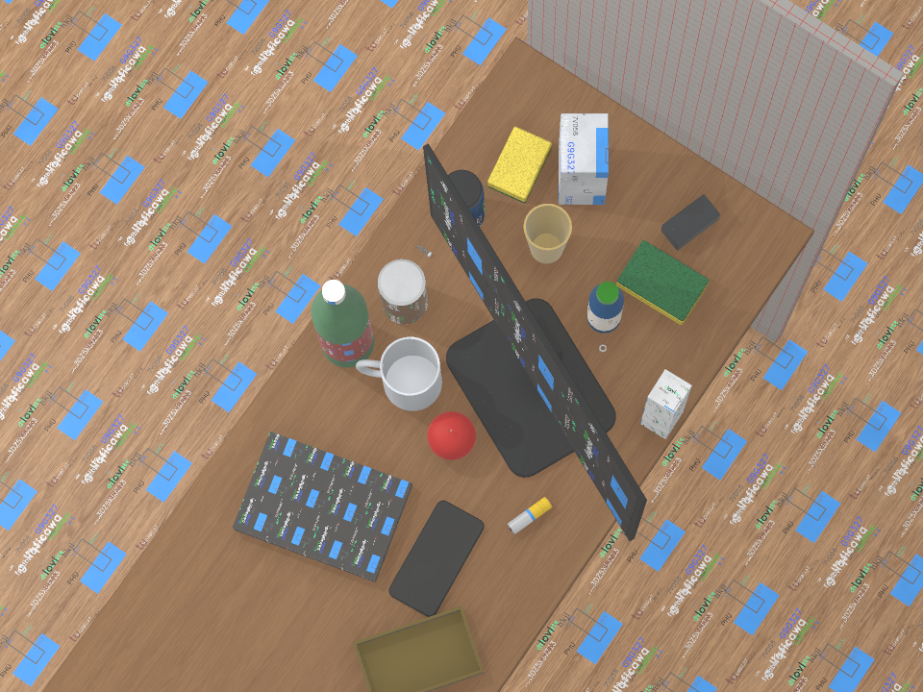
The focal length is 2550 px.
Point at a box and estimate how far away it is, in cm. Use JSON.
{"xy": [690, 222], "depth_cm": 362.1}
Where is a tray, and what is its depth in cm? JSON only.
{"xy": [420, 654], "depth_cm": 352.3}
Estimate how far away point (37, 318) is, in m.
4.54
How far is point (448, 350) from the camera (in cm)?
361.0
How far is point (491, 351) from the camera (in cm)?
360.8
